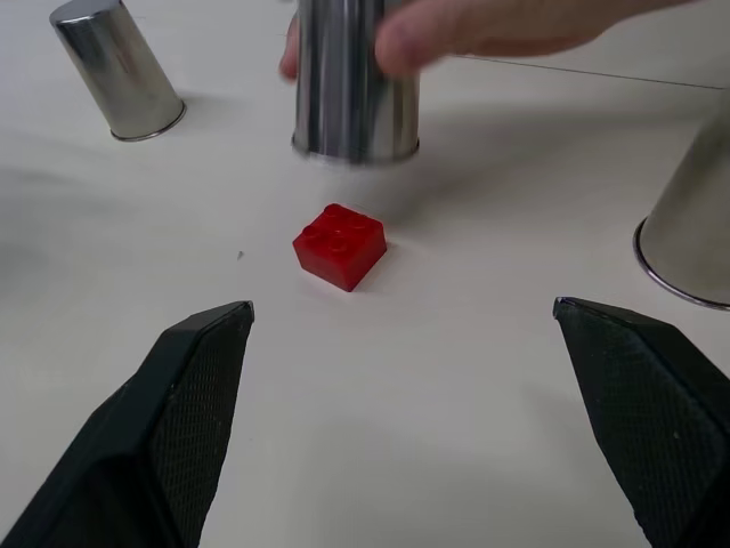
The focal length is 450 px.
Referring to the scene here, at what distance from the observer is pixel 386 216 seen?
240mm

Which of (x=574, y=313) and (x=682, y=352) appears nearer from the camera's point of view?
(x=682, y=352)

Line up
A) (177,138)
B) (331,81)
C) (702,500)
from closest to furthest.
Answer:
(702,500) → (331,81) → (177,138)

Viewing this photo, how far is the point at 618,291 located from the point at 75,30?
1.132ft

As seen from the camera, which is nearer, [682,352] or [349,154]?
[682,352]

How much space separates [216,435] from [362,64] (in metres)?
0.150

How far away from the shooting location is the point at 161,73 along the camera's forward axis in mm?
325

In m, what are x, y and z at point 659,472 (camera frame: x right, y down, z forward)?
(0.045, 0.030, 0.066)

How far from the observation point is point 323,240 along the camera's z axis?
211 millimetres

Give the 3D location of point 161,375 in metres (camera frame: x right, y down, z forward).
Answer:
(-0.029, 0.015, 0.066)

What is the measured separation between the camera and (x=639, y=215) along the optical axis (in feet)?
0.728

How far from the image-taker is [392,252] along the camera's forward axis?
225 mm

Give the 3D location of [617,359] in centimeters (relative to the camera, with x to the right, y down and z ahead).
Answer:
(4.5, 1.5, 7.8)

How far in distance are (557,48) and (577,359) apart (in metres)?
0.147

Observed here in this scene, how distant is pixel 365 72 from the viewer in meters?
0.177

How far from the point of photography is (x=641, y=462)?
7.1cm

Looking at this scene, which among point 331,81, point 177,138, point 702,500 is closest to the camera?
point 702,500

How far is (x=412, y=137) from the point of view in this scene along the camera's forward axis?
0.651 ft

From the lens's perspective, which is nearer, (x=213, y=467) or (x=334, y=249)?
(x=213, y=467)

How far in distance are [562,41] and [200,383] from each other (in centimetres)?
18.5

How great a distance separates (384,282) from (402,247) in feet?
0.077

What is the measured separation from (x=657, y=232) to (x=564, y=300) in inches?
5.04

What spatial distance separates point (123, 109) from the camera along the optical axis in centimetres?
31.5
